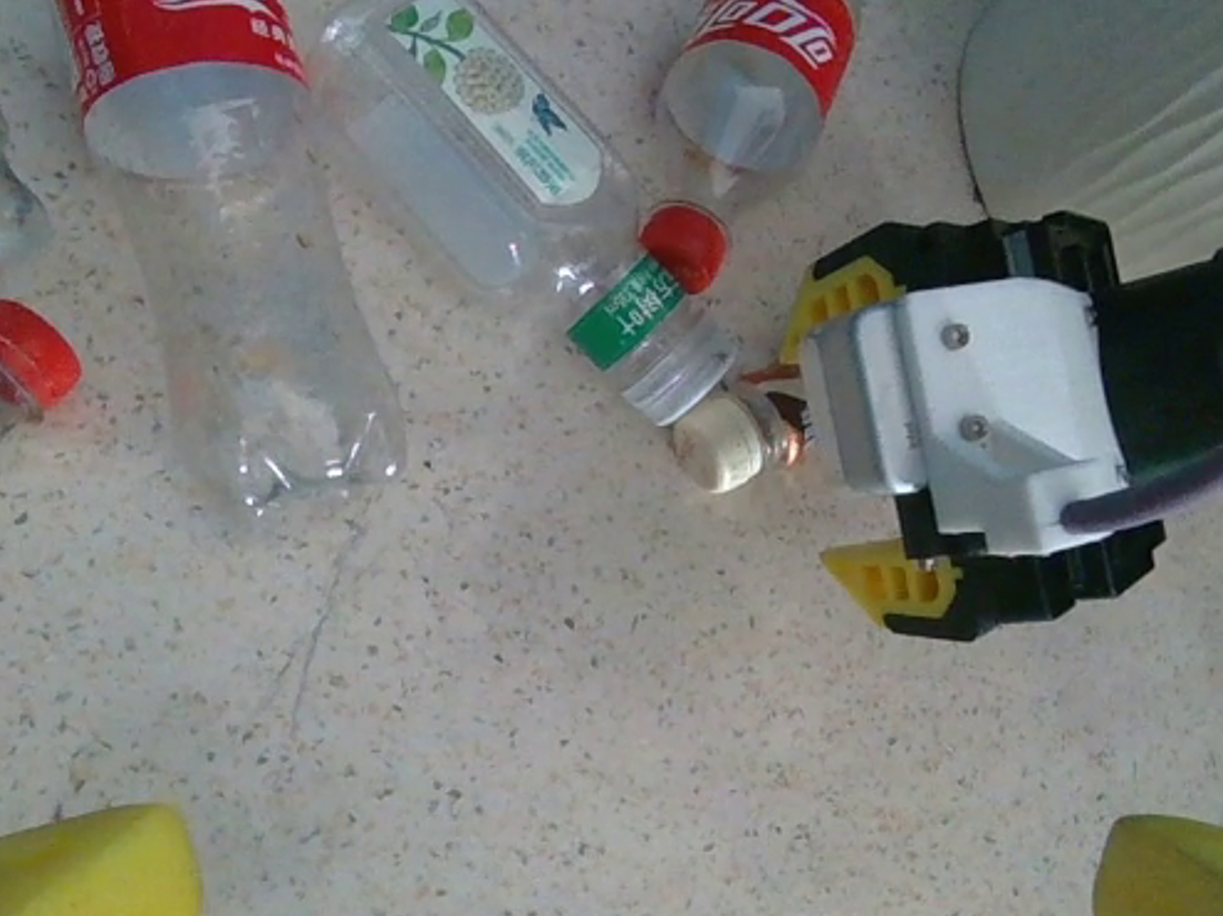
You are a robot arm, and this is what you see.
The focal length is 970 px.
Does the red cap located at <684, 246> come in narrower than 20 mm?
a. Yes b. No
b
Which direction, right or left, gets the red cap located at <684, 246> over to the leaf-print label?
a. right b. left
b
